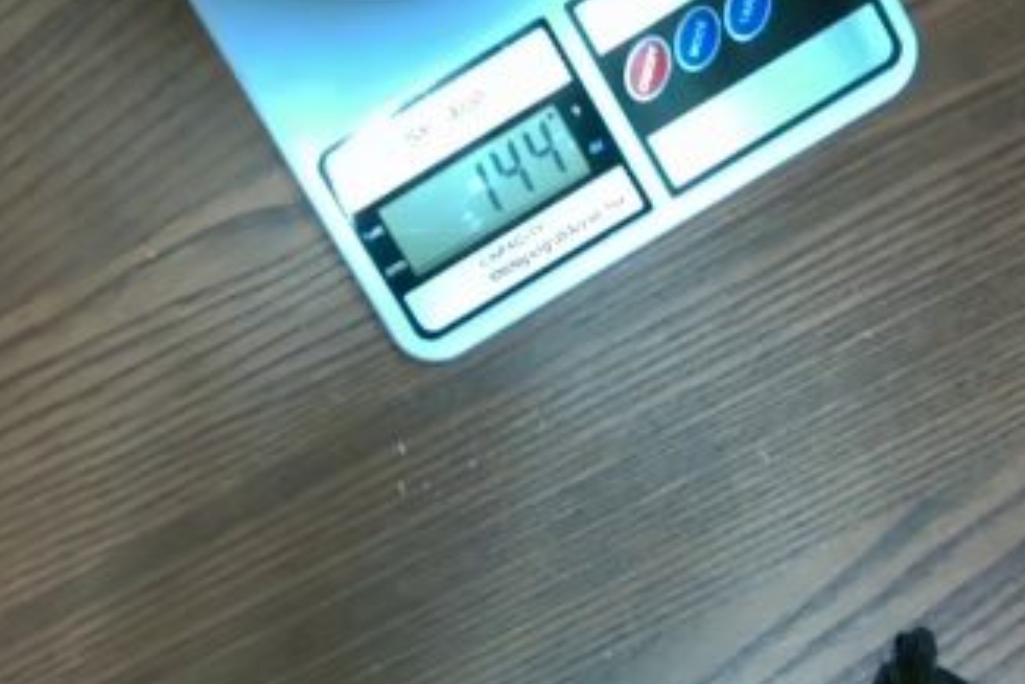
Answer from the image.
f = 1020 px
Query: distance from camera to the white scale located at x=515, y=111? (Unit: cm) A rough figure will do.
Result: 26
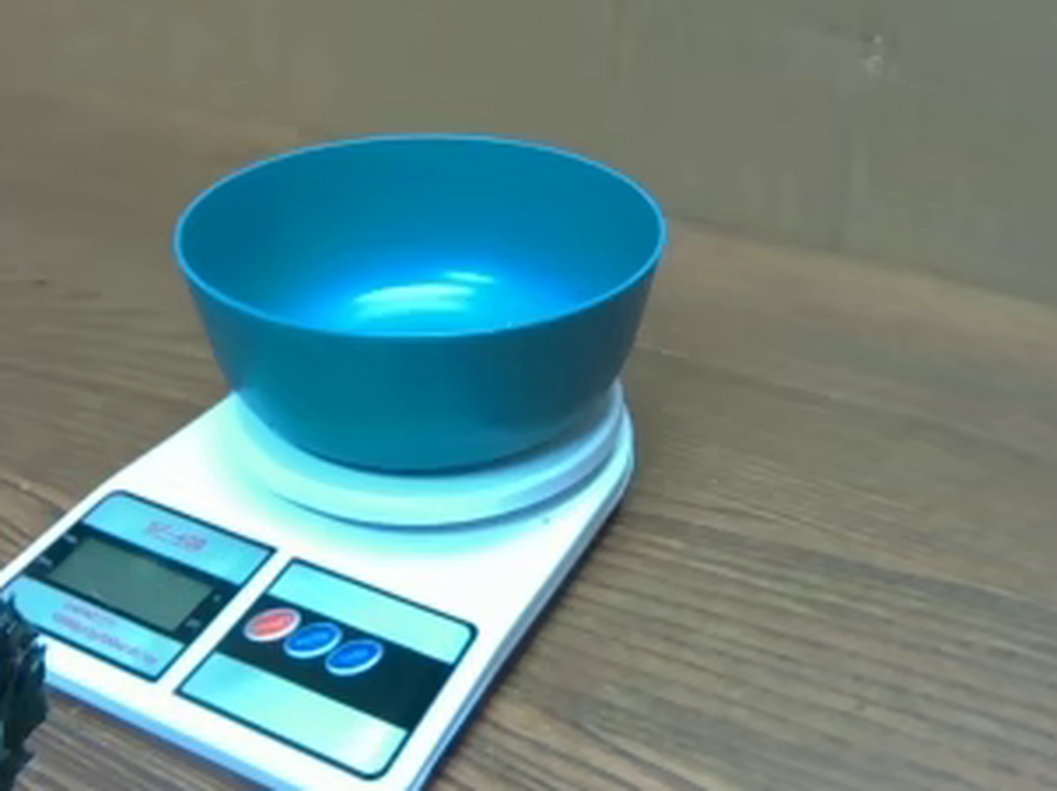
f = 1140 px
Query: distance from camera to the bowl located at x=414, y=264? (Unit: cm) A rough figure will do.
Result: 47
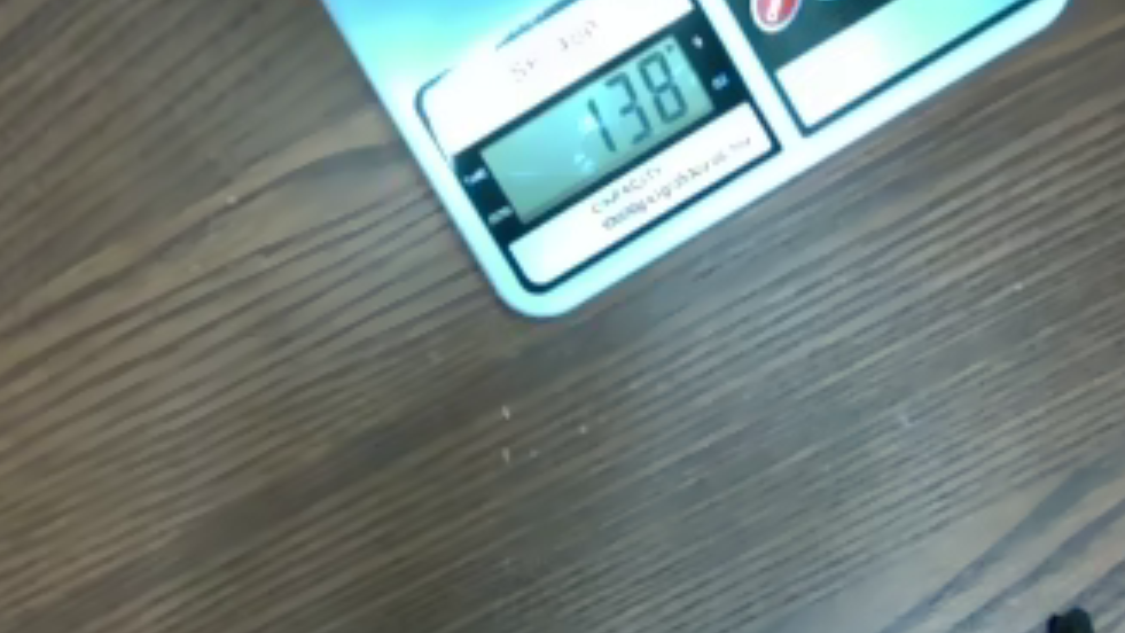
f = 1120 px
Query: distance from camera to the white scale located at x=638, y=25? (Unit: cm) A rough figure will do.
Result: 26
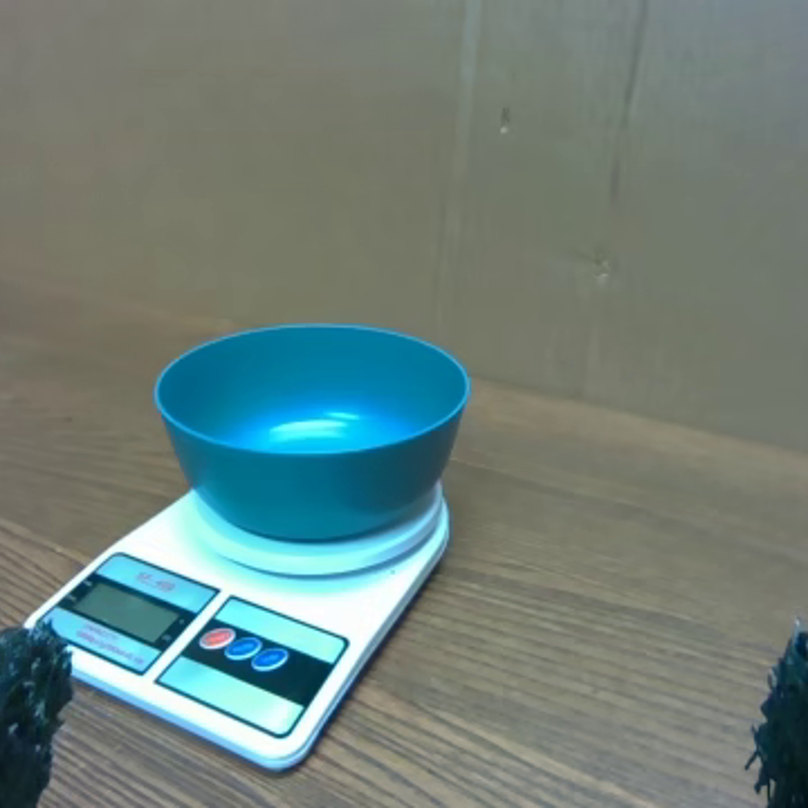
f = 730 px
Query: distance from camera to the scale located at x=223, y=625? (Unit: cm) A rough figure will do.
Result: 34
